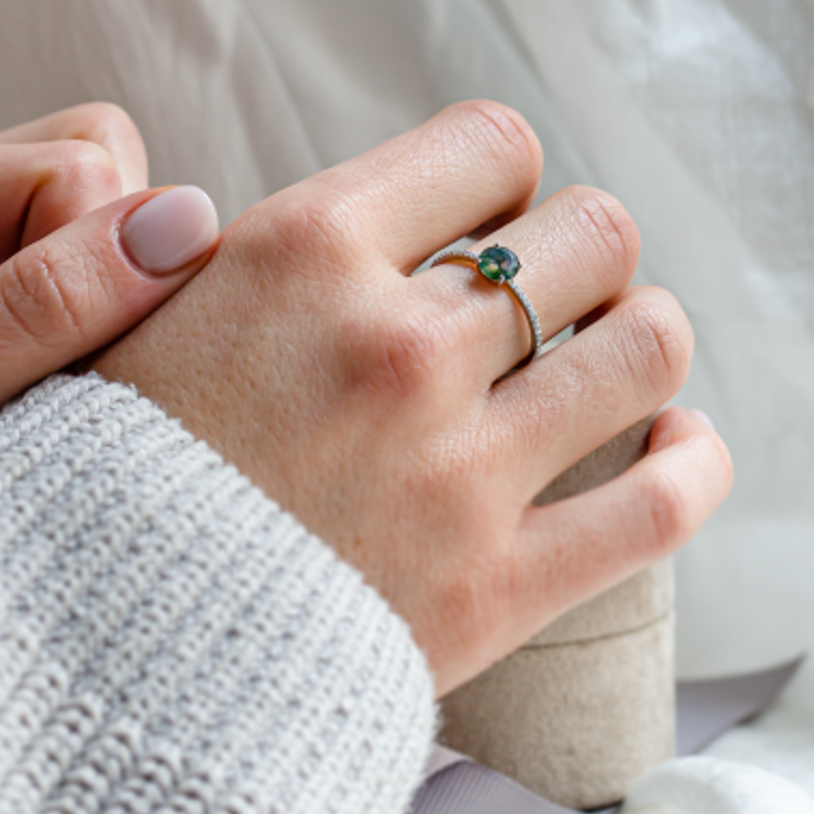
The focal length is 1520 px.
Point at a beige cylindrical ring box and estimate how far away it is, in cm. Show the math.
Pixel: (580, 679)
Edge pixels: (546, 795), (653, 417)
Size in the image = √((653 − 546)² + (795 − 417)²) = 393 px
Actual size ≈ 6.0 cm
Depth = focal length × actual size / size in the image = 1520 × 6.0 / 393 = 23.2 cm
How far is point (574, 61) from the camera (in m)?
0.255
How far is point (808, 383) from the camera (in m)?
0.265
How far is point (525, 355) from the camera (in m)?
0.220
